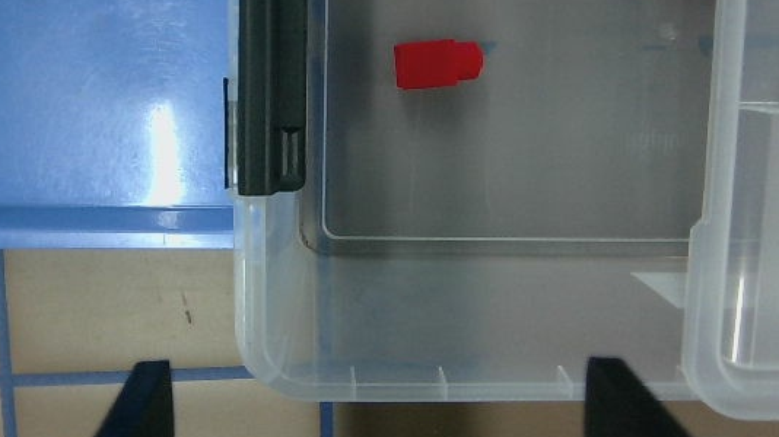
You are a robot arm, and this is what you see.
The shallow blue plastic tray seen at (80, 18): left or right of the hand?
Left
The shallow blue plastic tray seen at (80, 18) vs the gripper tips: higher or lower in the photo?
Higher
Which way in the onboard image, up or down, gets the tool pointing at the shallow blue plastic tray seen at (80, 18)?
Up
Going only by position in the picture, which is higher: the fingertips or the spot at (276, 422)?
The fingertips
